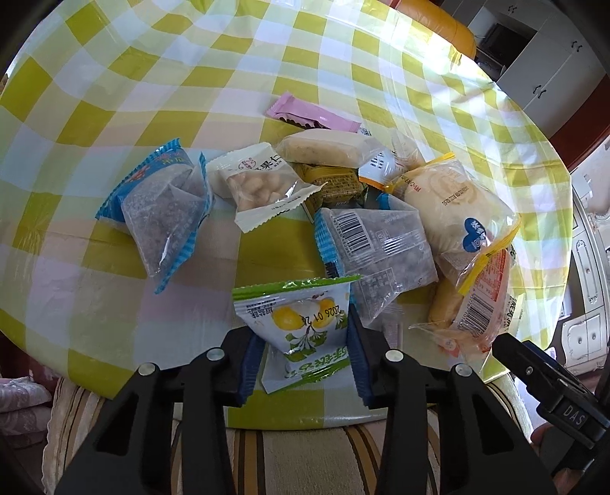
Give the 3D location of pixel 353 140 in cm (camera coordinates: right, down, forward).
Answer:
(3.7, -8.8, 16.5)

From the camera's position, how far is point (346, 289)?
102mm

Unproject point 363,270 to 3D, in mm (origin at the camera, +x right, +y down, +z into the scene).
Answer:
(31, 9, 126)

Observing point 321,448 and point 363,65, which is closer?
point 321,448

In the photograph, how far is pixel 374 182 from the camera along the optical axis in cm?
16.9

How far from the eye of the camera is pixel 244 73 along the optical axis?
0.753 ft

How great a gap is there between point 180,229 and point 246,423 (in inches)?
4.43

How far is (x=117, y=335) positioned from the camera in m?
0.100

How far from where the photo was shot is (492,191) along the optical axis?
304 millimetres

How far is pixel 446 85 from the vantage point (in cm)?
34.5

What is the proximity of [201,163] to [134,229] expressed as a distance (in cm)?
5.2

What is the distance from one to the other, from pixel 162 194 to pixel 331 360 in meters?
0.120

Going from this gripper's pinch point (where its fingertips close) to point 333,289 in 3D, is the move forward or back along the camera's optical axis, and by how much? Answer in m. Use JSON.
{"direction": "back", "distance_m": 0.031}

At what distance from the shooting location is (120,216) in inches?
4.14

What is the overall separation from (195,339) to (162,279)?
0.134 feet

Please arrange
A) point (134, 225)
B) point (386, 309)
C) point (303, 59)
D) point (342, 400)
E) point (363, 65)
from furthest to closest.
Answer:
point (363, 65), point (303, 59), point (386, 309), point (342, 400), point (134, 225)

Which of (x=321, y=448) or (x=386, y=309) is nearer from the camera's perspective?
(x=321, y=448)

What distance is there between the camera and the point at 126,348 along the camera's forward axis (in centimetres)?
9.9

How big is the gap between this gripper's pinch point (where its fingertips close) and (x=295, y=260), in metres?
0.038

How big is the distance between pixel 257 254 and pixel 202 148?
0.347 feet

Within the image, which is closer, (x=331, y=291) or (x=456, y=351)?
(x=331, y=291)

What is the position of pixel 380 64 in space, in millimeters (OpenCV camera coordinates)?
(139, -354, 318)

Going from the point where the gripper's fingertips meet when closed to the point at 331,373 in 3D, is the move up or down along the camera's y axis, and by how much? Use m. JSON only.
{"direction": "down", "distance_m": 0.033}

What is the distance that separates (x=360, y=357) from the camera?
0.270 feet

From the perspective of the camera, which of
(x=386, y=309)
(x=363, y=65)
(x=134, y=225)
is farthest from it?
(x=363, y=65)

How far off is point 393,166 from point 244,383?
0.191m

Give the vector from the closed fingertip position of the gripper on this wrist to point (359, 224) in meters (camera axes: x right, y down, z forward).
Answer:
(0.031, -0.051, 0.002)
